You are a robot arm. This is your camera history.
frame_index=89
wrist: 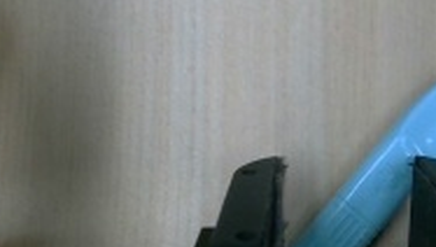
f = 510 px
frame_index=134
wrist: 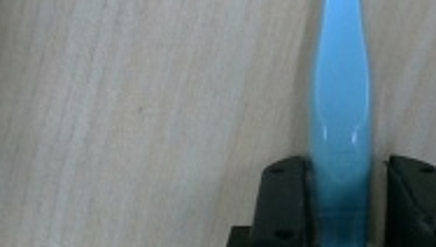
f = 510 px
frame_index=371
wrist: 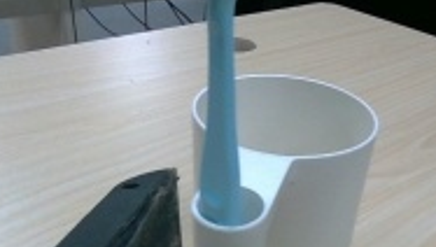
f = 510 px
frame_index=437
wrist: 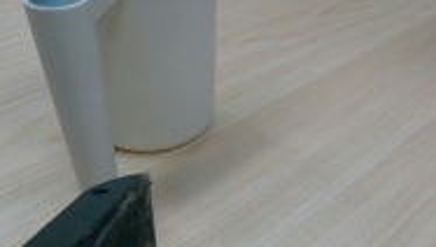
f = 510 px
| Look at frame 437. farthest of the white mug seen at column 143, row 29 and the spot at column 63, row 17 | the white mug seen at column 143, row 29 |
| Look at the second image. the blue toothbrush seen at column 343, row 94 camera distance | 4 inches |
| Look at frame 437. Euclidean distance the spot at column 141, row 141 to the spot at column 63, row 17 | 4 inches |
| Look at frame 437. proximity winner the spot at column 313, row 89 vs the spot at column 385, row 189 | the spot at column 385, row 189 |
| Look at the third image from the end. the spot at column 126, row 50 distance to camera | 4 inches |
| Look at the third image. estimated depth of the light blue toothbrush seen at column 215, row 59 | 5 inches |
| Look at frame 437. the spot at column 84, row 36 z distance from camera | 8 inches |
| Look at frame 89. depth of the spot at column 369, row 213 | 4 inches |
